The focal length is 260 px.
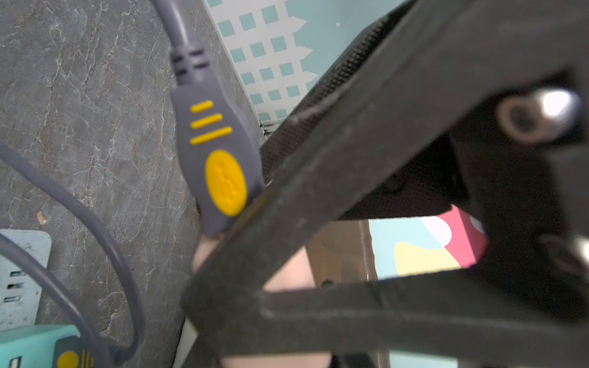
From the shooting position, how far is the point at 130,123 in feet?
0.852

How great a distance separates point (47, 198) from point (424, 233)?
20.81 inches

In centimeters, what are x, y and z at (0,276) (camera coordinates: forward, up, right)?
(13.9, -4.9, -16.6)

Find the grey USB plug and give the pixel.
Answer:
[217, 151]

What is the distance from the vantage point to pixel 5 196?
0.526ft

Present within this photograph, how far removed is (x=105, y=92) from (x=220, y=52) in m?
0.275

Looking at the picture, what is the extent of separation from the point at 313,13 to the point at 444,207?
0.513 m

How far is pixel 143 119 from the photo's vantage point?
0.276 m

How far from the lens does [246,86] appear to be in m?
0.637

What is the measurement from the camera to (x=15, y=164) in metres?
0.160

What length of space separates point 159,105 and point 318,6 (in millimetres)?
366

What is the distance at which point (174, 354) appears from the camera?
0.304 m

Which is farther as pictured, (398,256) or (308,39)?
(308,39)

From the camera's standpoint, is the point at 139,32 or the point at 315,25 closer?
the point at 139,32

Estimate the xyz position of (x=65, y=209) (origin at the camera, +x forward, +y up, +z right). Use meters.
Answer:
(0.196, -0.019, -0.184)

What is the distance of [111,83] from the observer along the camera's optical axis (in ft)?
0.782

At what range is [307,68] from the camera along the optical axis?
1.932ft

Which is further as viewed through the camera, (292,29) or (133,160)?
(292,29)
